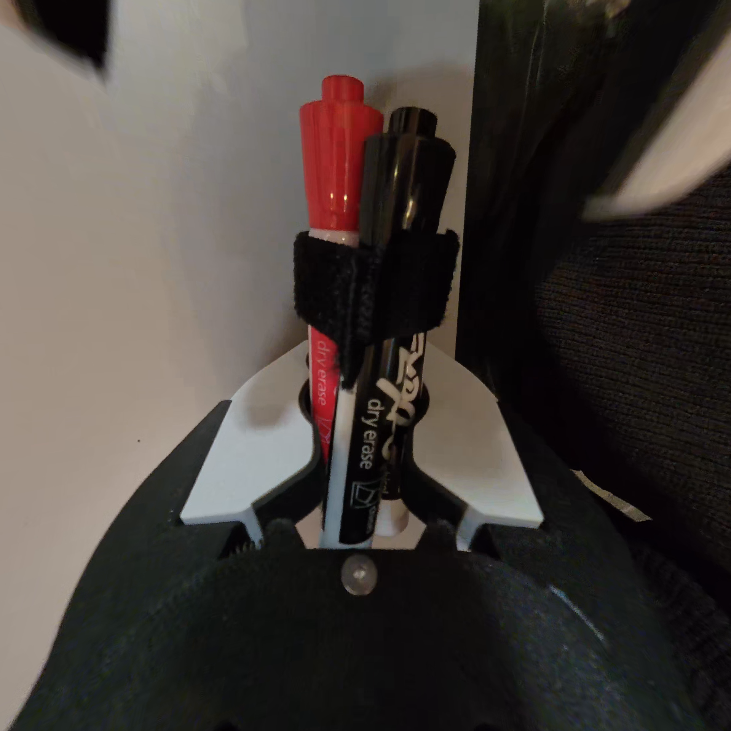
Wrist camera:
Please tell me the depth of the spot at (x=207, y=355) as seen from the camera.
Around 0.139 metres
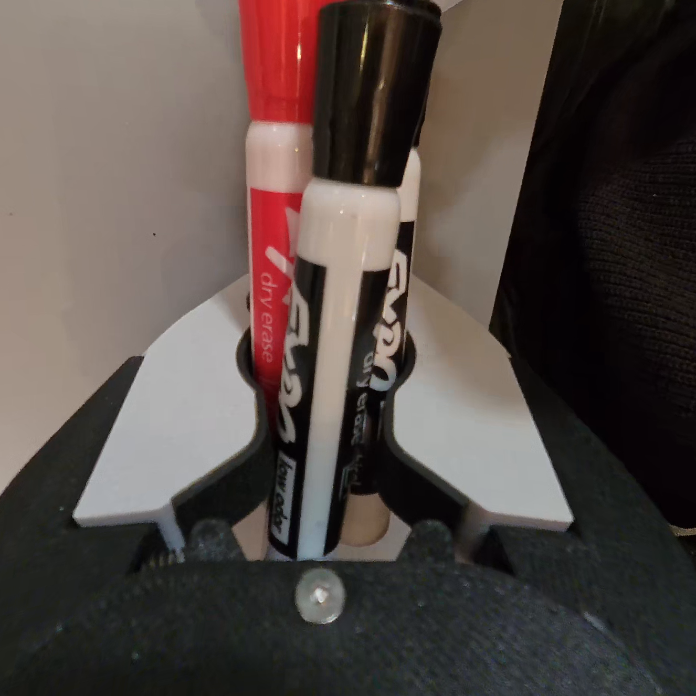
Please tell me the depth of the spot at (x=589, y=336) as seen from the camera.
Around 0.287 metres
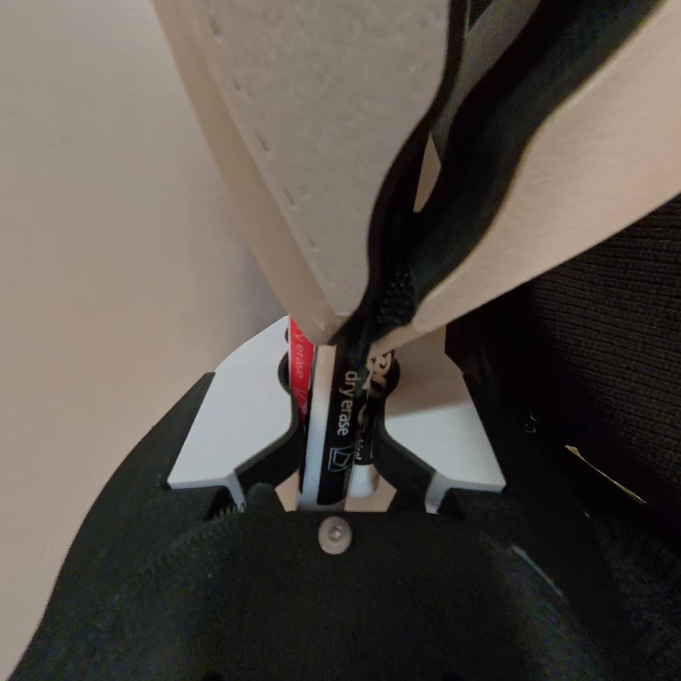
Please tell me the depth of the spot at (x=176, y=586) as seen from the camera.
Around 0.044 metres
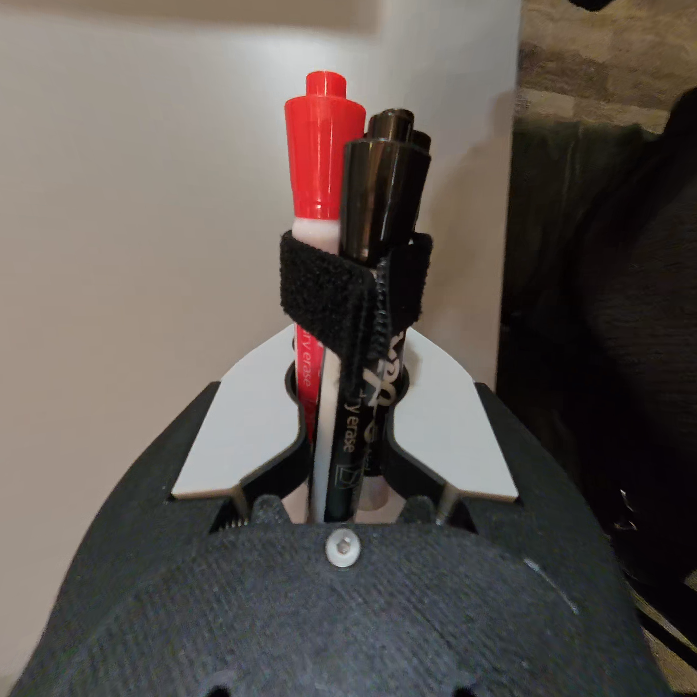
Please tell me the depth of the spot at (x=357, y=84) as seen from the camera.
Around 0.199 metres
